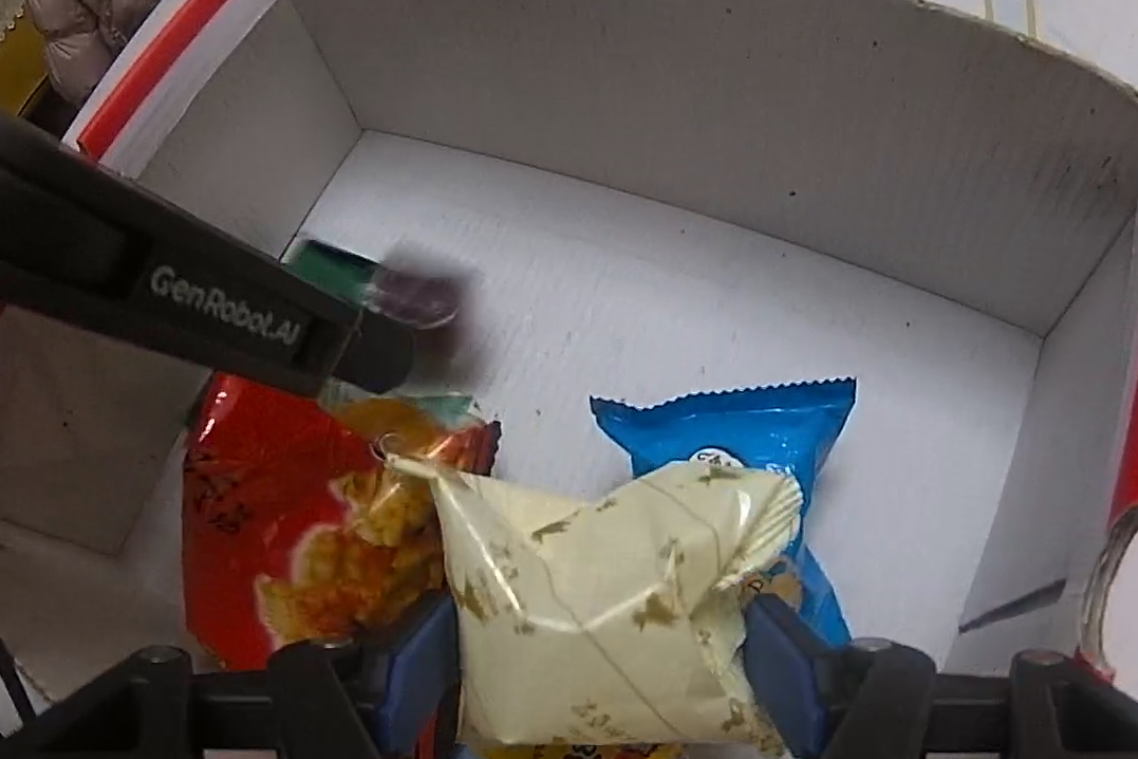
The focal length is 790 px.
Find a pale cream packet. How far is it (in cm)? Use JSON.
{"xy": [599, 613], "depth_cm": 12.2}
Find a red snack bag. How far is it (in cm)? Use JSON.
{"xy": [305, 537], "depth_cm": 15.7}
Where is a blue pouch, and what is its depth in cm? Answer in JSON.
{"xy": [758, 427], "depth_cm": 19.5}
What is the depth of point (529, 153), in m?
0.272
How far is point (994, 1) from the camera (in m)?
0.285
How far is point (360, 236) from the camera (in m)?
0.281
